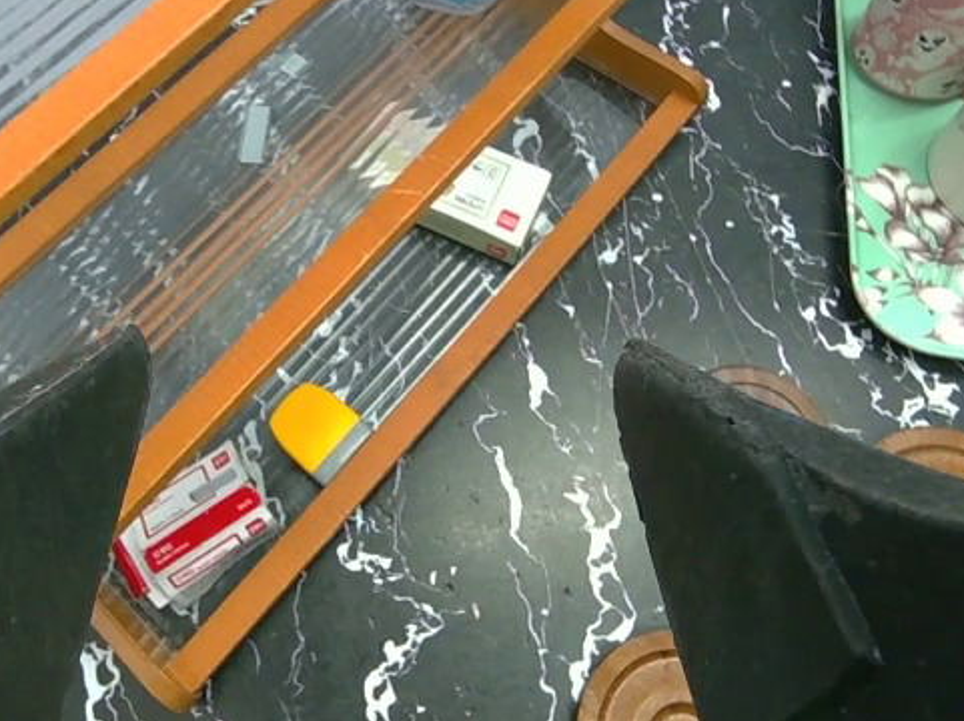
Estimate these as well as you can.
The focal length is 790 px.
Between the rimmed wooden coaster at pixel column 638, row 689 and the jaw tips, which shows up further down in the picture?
The rimmed wooden coaster at pixel column 638, row 689.
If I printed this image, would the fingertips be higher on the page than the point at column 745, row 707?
Yes.
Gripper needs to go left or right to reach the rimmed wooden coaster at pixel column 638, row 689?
Right.
